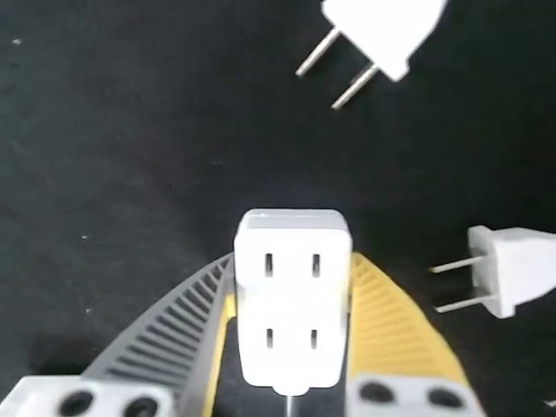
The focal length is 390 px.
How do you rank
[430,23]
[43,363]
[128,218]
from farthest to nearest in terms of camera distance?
[43,363] > [128,218] > [430,23]

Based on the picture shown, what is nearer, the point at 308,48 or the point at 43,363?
the point at 308,48

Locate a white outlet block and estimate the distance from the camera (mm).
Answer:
(290,305), 109 mm

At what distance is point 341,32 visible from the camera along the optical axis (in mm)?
97

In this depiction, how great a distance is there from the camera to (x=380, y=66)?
0.317 ft

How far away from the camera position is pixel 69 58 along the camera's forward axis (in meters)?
0.102

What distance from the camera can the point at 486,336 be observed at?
0.121 metres

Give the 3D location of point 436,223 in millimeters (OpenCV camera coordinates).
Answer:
(47, 6, 110)

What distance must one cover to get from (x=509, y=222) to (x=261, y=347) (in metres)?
0.078

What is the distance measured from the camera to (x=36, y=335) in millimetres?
134

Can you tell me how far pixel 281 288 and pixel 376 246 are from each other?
0.030 m

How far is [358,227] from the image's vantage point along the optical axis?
113 millimetres

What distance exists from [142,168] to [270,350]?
6.4cm

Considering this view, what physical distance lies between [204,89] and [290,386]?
9.0cm

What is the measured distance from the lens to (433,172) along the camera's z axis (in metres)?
0.104

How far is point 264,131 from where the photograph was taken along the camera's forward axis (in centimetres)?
10.4

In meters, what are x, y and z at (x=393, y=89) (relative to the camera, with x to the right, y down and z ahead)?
(0.031, -0.028, 0.098)
